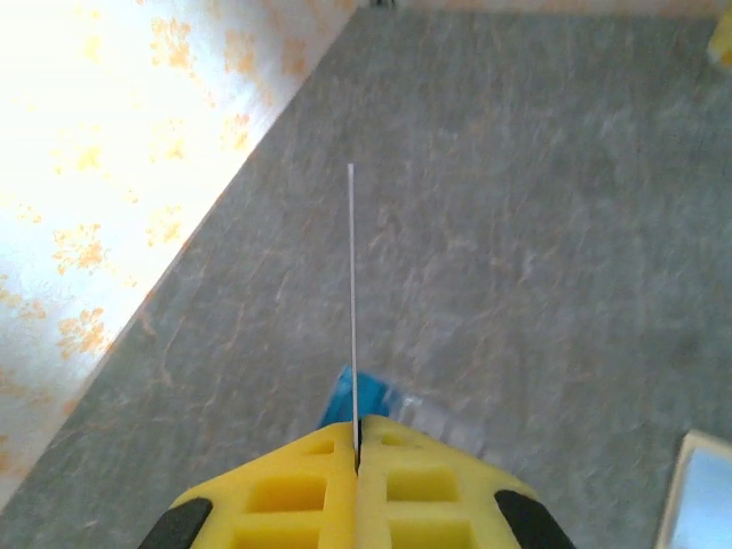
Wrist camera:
Input: Estimate how far from the lens the surface at 371,92 is.
Output: 0.580 metres
Input: is the surface at 241,34 nearer to camera compared to the surface at 293,79
True or false?
Output: True
Input: Camera-wise, the surface at 141,111 or the surface at 483,46, which is closer?
Output: The surface at 141,111
